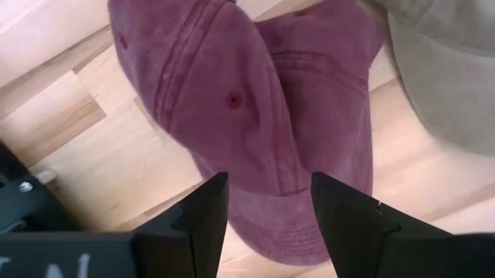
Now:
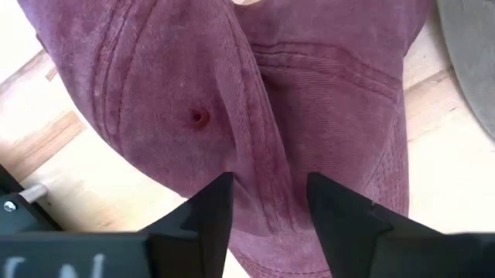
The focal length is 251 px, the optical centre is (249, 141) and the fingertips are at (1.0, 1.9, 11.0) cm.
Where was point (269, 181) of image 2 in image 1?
[283, 146]
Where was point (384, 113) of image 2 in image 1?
[356, 106]
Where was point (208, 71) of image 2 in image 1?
[243, 66]
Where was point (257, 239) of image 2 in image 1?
[262, 202]
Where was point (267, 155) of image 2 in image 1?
[282, 128]
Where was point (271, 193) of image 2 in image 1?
[285, 154]
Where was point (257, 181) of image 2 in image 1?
[275, 145]
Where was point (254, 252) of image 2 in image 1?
[257, 216]
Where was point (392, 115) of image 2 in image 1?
[362, 108]
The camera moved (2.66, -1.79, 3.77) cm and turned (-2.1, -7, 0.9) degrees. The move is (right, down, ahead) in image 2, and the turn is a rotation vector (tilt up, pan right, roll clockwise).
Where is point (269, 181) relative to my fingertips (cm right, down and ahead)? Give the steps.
Match in image 1: (283, 146)
Lens distortion: small
Corrected for the turn = (283, 146) rotated by (2.1, 7, -0.9) degrees = (315, 136)
Disparity in x = 315 - 269 = 46 px
Pixels from centre = 315 - 249 = 66 px
Depth = (focal length × move right - pixels from centre × move ahead) / disparity = (251 × 2.66 - 66 × 3.77) / 46 = (667.66 - 248.82) / 46 = 418.84 / 46 = 9.1 cm
Right of the camera = (x - centre x) × depth / focal length = (269 - 249) × 9.1 / 251 = 0.7 cm
Down from the camera = (y - centre y) × depth / focal length = (181 - 141) × 9.1 / 251 = 1.5 cm
From the fingertips = (right, down, depth) - fingertips = (0.7, 1.5, 9.1) - (1.0, 1.9, 11.0) = (-0.3, -0.4, -1.9) cm
Would closing now pinch that exact spot? maybe
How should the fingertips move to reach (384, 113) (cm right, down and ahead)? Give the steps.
Match in image 1: (356, 106)
Lens distortion: small
Corrected for the turn = (356, 106) rotated by (2.1, 7, -0.9) degrees = (395, 92)
Disparity in y = 92 - 113 = -21 px
Pixels from centre = 92 - 141 = -49 px
Depth = (focal length × move down - pixels from centre × move ahead) / disparity = (251 × (-1.79) - (-49) × 3.77) / (-21) = (-449.29 - (-184.73)) / (-21) = -264.56 / (-21) = 12.6 cm
Right of the camera = (x - centre x) × depth / focal length = (384 - 249) × 12.6 / 251 = 6.8 cm
Down from the camera = (y - centre y) × depth / focal length = (113 - 141) × 12.6 / 251 = -1.4 cm
From the fingertips = (right, down, depth) - fingertips = (6.8, -1.4, 12.6) - (1.0, 1.9, 11.0) = (5.8, -3.3, 1.6) cm
Would closing now pinch that exact spot? no
